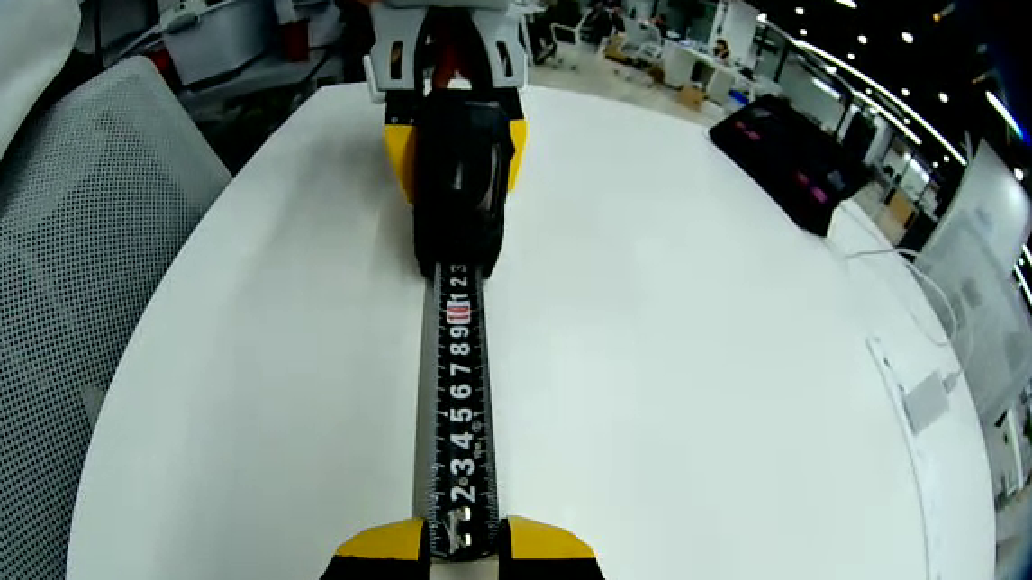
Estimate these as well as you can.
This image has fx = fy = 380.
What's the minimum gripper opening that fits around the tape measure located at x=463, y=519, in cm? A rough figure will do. Somewhere near 2 centimeters.
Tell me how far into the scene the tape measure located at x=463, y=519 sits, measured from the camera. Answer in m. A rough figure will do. About 0.11 meters.
